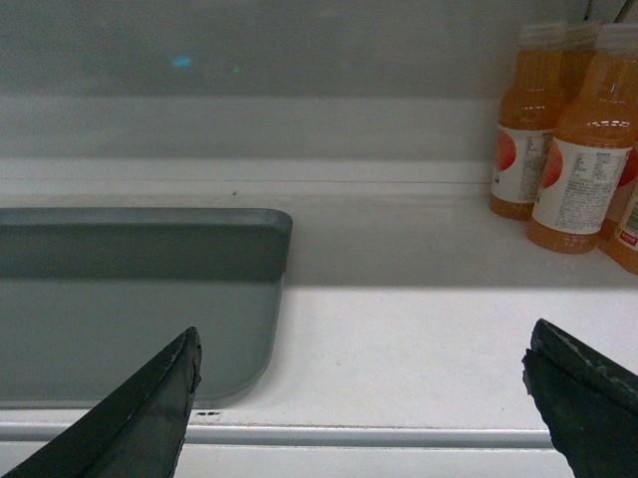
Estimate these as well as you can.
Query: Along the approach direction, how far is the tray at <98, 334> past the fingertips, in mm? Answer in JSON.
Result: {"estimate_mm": 134}
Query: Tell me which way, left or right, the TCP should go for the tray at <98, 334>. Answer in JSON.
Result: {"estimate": "left"}
